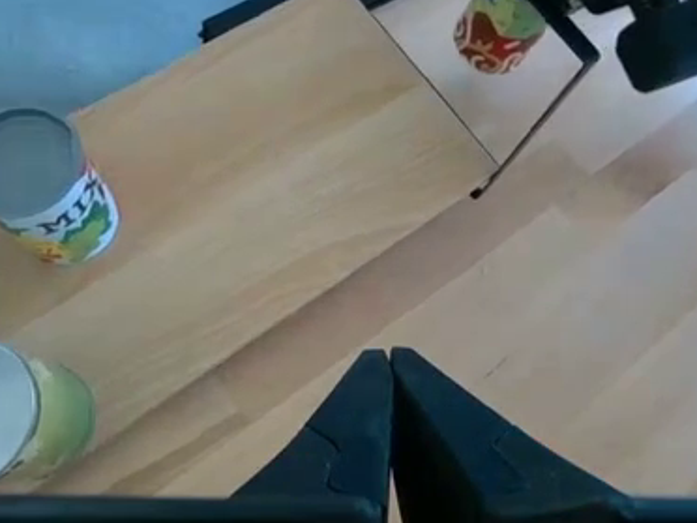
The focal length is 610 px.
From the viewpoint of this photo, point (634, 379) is 493 millimetres away.
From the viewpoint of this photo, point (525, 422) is 463 millimetres away.
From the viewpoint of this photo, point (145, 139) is 428 millimetres away.
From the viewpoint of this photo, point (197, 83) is 452 millimetres away.
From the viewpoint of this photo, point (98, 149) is 419 millimetres away.
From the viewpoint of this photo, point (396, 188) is 457 millimetres away.
